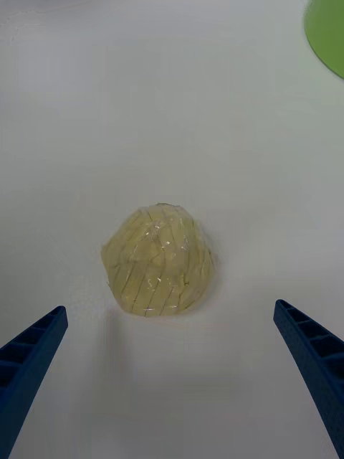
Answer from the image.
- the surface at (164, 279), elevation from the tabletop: 58 mm
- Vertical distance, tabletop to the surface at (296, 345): 82 mm
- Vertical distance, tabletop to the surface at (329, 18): 30 mm
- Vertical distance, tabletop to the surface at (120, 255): 50 mm
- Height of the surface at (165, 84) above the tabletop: 0 mm
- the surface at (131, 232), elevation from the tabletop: 53 mm
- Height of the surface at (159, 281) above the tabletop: 56 mm
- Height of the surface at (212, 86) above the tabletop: 0 mm
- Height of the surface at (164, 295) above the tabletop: 52 mm
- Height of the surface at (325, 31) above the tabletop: 21 mm
